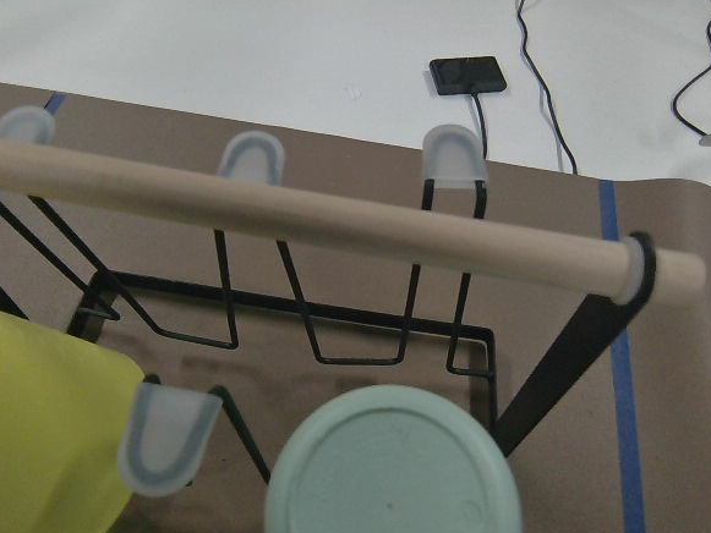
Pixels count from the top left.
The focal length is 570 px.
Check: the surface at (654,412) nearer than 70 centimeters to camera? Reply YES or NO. YES.
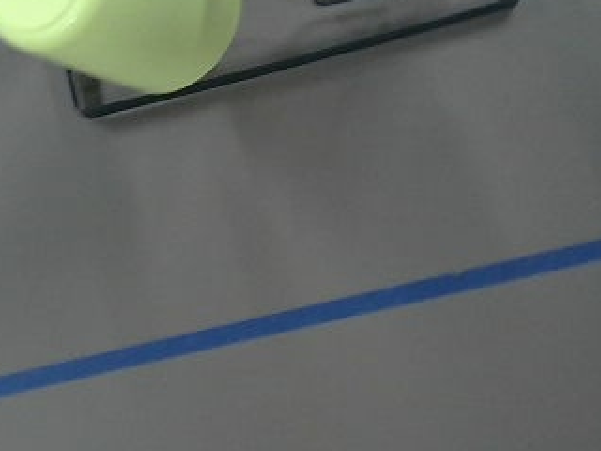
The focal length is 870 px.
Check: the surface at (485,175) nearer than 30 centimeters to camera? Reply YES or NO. NO.
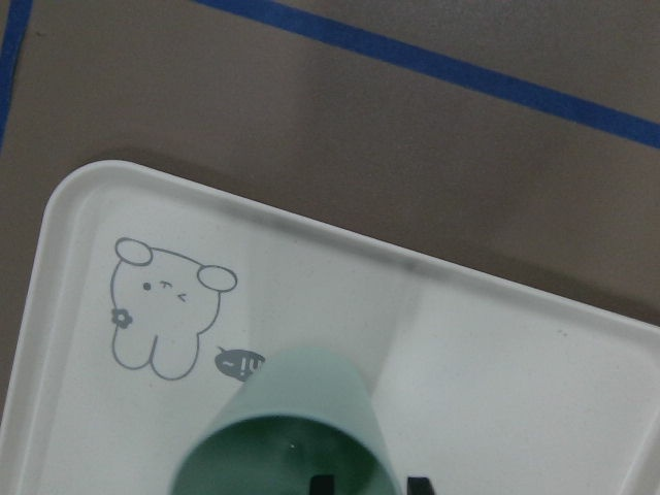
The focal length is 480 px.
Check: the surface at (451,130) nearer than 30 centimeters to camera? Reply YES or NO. YES.
